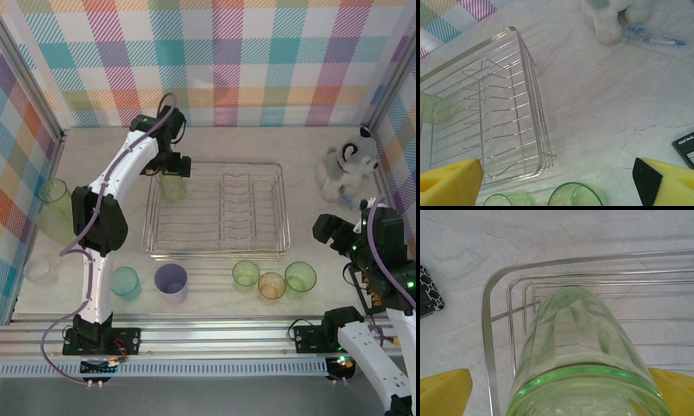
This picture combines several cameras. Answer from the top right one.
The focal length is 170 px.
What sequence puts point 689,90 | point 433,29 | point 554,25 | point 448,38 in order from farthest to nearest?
point 448,38 → point 433,29 → point 554,25 → point 689,90

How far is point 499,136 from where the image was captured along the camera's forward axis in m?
0.423

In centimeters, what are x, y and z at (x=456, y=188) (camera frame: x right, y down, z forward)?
(-4.2, 3.6, 7.1)

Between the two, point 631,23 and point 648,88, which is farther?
point 631,23

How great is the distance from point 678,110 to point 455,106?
58.1cm

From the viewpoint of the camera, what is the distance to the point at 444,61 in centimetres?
62.1

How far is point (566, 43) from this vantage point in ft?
1.401

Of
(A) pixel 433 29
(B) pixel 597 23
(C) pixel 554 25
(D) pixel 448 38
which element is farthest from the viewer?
(D) pixel 448 38

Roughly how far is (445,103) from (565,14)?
445 mm

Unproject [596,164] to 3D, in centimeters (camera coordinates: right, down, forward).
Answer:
(7.9, 11.4, 31.7)

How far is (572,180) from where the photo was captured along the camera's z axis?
326 mm

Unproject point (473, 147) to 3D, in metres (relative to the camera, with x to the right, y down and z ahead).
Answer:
(-0.219, 0.118, 0.448)

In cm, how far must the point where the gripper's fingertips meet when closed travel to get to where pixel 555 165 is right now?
27.0

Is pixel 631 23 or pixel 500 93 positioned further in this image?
pixel 500 93

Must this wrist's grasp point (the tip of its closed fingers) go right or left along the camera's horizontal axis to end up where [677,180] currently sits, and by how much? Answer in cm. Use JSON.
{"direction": "right", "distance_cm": 4.7}

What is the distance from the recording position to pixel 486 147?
430 millimetres

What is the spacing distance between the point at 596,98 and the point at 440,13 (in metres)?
0.603

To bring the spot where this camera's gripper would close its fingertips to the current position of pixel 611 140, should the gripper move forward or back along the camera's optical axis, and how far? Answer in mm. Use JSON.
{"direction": "forward", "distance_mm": 226}

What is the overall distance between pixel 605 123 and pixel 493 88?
12.91 inches

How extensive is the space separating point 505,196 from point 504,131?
0.168 metres

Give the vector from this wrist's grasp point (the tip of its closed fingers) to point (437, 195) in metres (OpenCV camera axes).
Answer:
(-0.044, -0.002, -0.032)

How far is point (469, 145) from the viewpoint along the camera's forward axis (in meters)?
0.455

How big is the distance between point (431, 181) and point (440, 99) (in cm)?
52.0

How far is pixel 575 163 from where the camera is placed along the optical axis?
1.089 ft

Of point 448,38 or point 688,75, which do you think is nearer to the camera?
point 688,75

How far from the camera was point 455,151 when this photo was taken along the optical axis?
46.8cm

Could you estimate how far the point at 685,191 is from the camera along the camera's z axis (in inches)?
2.31
